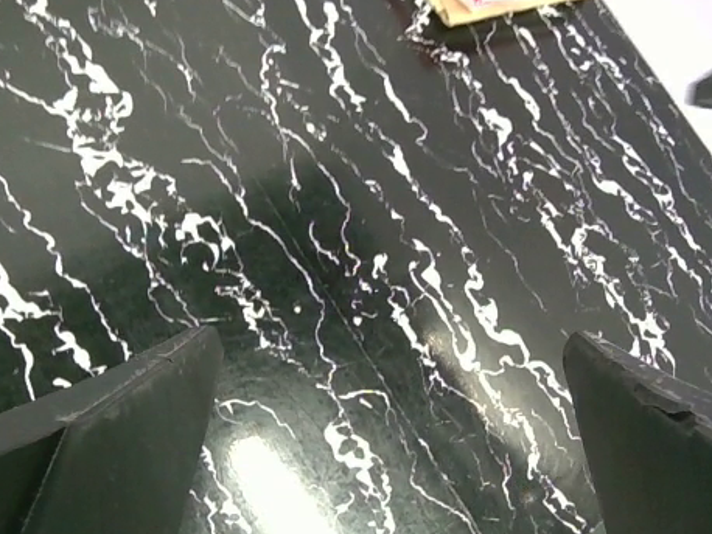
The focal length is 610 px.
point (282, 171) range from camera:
19.9 inches.
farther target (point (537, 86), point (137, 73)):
Point (537, 86).
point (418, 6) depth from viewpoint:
24.2 inches.
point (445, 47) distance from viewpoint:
24.0 inches.
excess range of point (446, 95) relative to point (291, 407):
5.6 inches.
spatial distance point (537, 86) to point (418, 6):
5.9 inches.
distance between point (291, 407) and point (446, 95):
13.2 inches.
